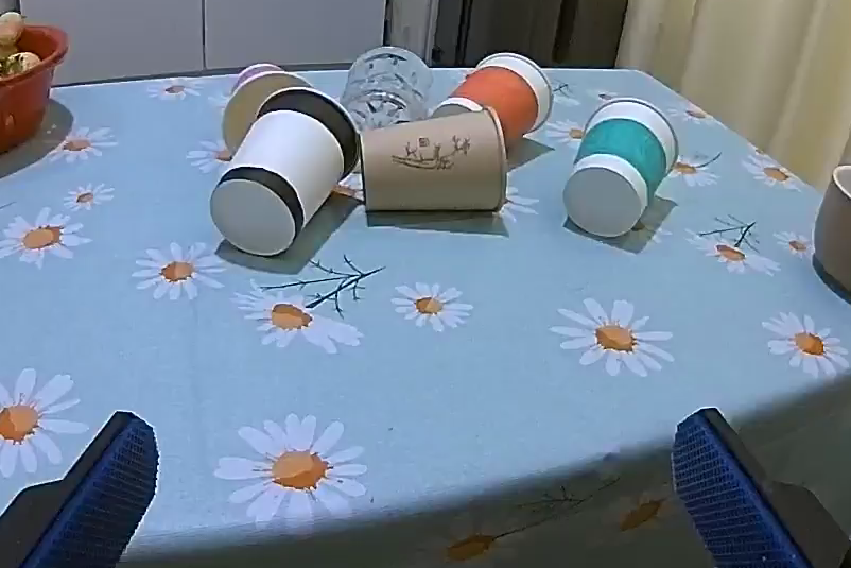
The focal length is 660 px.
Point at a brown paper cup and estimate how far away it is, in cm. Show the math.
Position in the image: (443, 161)
Opposite edges: (362, 160), (505, 160)
Apparent size = 505 - 362 = 143 px
Physical size ~ 8.9 cm
Depth = focal length * physical size / apparent size = 660 * 8.9 / 143 = 41.1 cm
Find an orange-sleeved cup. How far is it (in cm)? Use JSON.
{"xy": [507, 84], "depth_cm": 49.8}
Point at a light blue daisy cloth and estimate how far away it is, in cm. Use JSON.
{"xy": [413, 425], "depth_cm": 28.3}
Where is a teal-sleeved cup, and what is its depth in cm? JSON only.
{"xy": [625, 156], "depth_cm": 41.4}
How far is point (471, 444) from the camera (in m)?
0.276
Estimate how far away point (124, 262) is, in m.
0.358
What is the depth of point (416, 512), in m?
0.246
